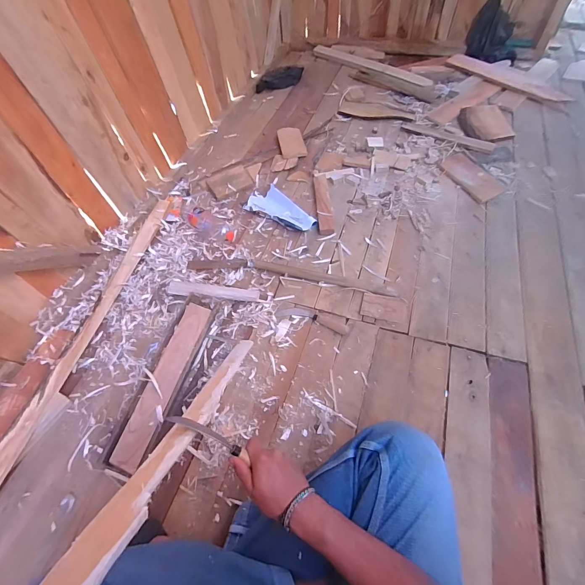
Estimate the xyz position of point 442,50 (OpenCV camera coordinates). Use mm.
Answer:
(778, -1255, 1676)

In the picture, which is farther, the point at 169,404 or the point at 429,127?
the point at 429,127

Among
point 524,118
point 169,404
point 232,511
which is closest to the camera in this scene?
point 232,511

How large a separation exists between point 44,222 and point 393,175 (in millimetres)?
1101

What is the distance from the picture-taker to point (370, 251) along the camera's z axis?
1.004m

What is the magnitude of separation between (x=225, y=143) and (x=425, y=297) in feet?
3.409

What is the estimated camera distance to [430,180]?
45.65 inches

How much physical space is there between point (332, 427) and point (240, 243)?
0.612 m

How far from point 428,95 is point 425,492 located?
64.14 inches

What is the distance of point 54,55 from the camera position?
78.9cm

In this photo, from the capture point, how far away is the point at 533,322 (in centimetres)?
82.6

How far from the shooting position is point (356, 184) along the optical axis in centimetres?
117.5

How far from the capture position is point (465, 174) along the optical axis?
1.161 meters

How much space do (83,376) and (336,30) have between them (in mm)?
2147

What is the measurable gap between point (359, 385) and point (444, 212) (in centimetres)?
66.9

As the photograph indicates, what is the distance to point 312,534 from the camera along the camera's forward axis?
16.45 inches

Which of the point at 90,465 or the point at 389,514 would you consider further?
the point at 90,465

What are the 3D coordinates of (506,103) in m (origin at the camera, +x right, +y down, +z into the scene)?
(0.916, -0.808, 1.384)

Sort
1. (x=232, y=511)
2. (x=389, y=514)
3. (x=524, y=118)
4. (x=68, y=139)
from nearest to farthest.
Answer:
(x=389, y=514), (x=232, y=511), (x=68, y=139), (x=524, y=118)

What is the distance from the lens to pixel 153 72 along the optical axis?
1073 mm

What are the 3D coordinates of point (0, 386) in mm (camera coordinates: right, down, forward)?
(-686, 219, 759)

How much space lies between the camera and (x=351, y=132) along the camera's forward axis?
1.369 m

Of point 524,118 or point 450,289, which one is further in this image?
point 524,118
